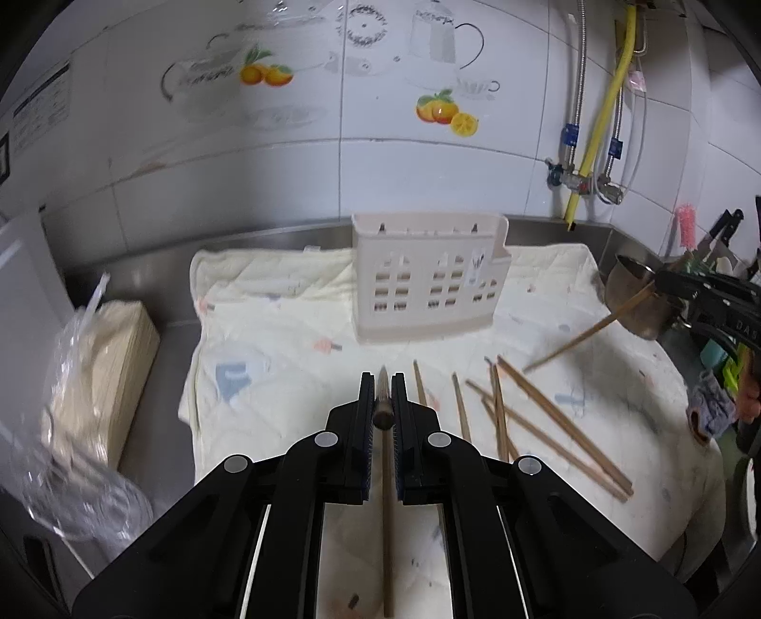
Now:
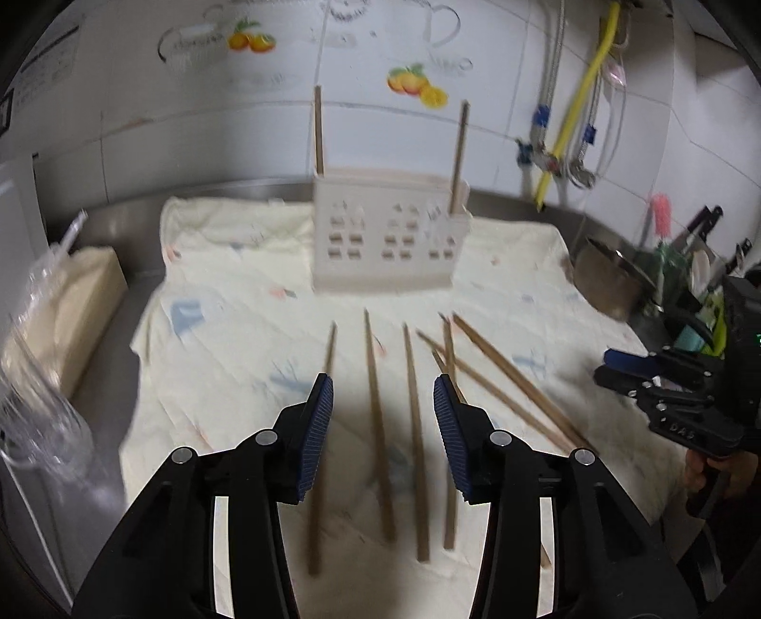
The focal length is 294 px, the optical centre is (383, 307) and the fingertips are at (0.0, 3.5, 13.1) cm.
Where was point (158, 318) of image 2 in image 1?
[202, 382]
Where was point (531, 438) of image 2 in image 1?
[573, 478]
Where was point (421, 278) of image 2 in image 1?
[465, 321]
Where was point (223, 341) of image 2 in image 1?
[274, 403]
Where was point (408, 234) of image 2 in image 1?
[453, 282]
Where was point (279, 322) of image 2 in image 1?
[328, 378]
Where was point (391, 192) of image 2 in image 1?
[437, 243]
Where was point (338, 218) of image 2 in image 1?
[384, 272]
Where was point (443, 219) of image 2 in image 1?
[487, 264]
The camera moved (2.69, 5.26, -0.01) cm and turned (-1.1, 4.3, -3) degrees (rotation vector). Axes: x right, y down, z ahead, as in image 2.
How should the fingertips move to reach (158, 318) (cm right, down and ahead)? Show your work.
Same point in image 1: (202, 382)
Lens distortion: too large to triangulate
Depth ≈ 24.6 cm
Right of the camera ≈ -24.1 cm
Down from the camera ≈ 1.2 cm
From the fingertips = (right, down, depth) - fingertips = (-24.1, 1.2, 24.6) - (0.0, 3.5, 13.1) = (-24.1, -2.3, 11.5) cm
Is that point where the fingertips would close? no
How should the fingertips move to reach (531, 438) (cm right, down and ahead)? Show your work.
Same point in image 1: (573, 478)
Lens distortion: too large to triangulate
Depth ≈ 22.3 cm
Right of the camera ≈ 13.4 cm
Down from the camera ≈ 11.9 cm
From the fingertips = (right, down, depth) - fingertips = (13.4, 11.9, 22.3) - (0.0, 3.5, 13.1) = (13.4, 8.4, 9.2) cm
Is that point where the fingertips would close? no
